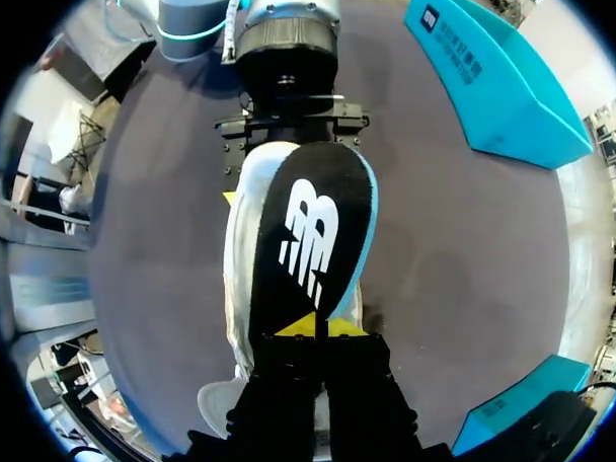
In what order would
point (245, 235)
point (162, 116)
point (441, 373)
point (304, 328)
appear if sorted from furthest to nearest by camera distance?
point (162, 116)
point (441, 373)
point (245, 235)
point (304, 328)

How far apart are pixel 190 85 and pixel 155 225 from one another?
23.6 cm

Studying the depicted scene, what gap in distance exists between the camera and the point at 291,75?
0.108m

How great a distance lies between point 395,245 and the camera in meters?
0.210

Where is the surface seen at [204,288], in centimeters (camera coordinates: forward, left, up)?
(21.5, 11.8, -6.3)

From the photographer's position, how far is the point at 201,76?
0.257 m

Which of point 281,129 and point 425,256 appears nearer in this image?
point 425,256

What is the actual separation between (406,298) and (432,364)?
102 millimetres

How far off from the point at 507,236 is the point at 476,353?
17.0 cm

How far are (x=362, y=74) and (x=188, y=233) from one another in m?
0.314

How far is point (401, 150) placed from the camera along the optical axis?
0.223 meters

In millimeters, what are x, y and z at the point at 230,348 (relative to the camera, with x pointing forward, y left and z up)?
(205, 90, -132)

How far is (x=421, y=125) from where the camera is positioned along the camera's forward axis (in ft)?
0.742

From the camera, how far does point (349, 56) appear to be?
0.247 meters

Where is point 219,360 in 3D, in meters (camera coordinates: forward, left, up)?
(0.204, 0.108, -0.151)

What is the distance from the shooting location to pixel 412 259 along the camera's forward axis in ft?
0.681

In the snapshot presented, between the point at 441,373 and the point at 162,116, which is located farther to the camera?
the point at 162,116

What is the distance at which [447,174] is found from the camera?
0.710ft

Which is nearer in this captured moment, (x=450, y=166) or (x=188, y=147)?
(x=450, y=166)

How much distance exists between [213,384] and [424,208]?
32.6 centimetres

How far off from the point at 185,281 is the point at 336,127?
227mm

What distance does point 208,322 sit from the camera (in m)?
0.210

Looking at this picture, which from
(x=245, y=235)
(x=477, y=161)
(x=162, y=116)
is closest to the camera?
(x=245, y=235)
